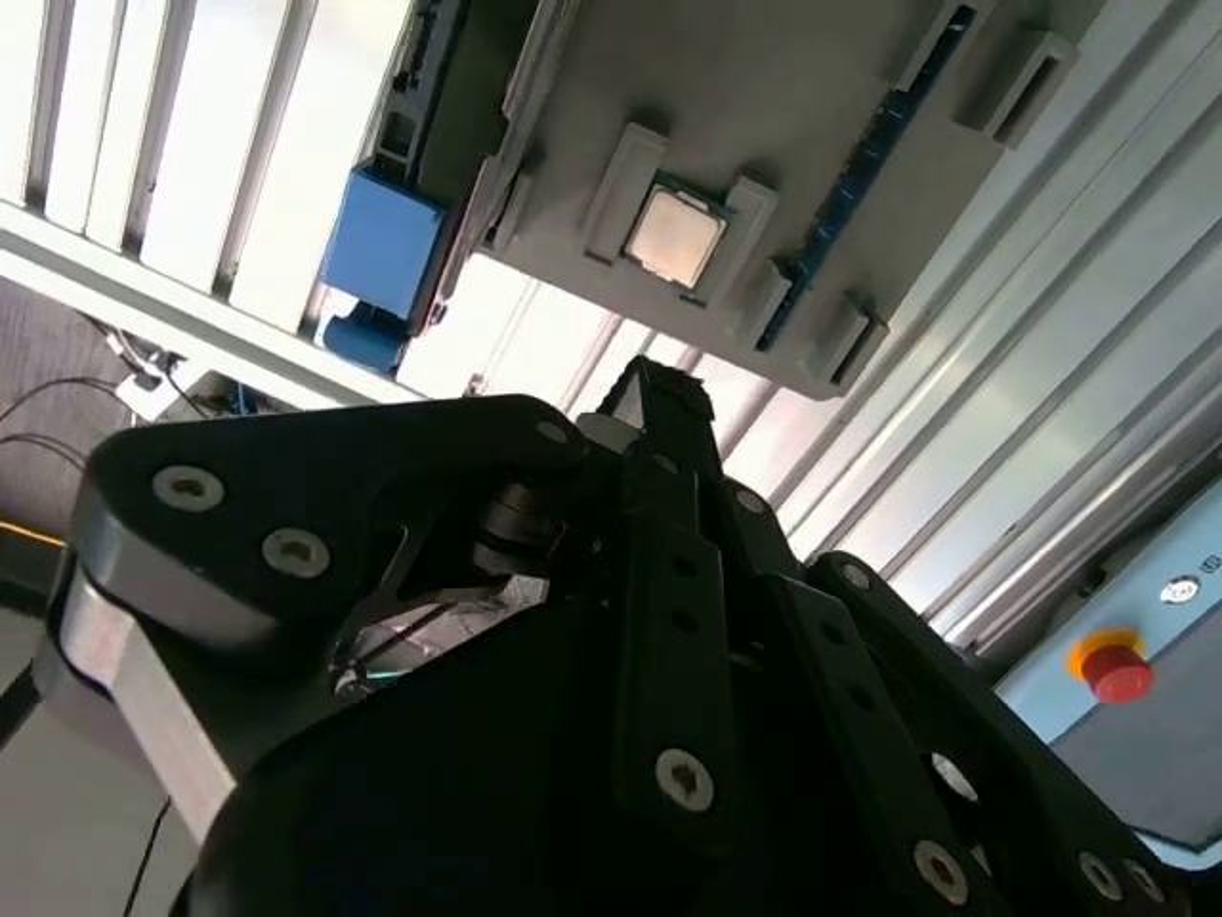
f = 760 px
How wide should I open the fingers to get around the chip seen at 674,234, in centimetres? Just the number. 3.2
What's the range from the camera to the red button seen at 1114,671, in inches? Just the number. 14.4
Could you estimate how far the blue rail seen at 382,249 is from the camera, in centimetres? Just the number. 16.2
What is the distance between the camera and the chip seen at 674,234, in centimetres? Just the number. 29.9
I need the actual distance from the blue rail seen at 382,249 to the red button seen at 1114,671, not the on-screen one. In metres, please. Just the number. 0.389
